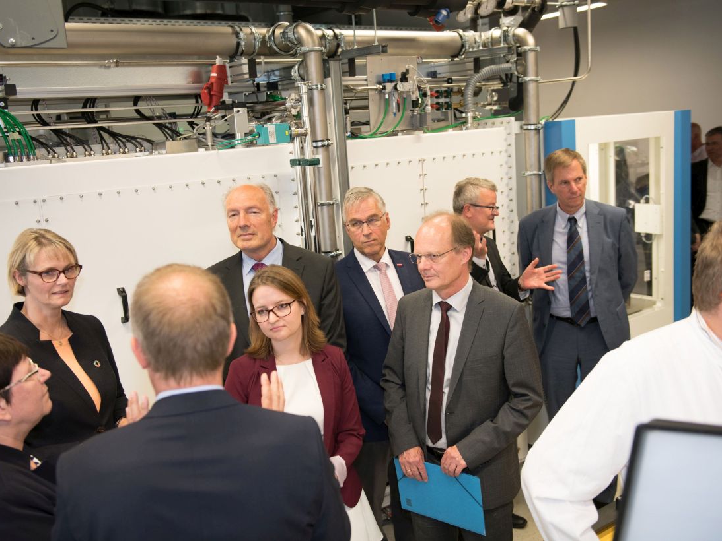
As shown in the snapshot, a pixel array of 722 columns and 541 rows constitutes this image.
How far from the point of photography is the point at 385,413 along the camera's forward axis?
237 cm

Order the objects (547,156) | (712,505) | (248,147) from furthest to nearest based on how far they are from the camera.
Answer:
(547,156) → (248,147) → (712,505)

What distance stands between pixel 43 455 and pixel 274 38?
6.98 ft

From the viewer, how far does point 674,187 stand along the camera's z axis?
14.0 feet

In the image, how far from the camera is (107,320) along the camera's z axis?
2625mm

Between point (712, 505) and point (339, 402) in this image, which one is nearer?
point (712, 505)

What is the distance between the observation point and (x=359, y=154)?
3.23 meters

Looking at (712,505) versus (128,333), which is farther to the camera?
(128,333)

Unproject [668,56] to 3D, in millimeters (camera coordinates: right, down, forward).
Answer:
(2969, -2067, 6498)

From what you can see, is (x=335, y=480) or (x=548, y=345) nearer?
(x=335, y=480)

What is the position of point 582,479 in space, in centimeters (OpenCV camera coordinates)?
(40, 38, 121)

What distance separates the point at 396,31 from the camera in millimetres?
3718

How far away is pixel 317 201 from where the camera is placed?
3.06 m

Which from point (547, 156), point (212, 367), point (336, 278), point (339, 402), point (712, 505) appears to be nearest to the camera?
point (712, 505)

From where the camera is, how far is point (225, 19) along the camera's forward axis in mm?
4196

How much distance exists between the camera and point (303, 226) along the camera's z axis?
10.1ft

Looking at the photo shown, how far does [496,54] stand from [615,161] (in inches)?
40.3

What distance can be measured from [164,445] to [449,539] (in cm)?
146

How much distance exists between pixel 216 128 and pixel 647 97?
194 inches

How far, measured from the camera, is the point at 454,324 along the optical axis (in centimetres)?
216

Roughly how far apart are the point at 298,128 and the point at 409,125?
2.42ft

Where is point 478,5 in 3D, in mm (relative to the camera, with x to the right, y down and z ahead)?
(632, -1425, 3614)

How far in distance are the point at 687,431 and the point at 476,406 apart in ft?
4.52
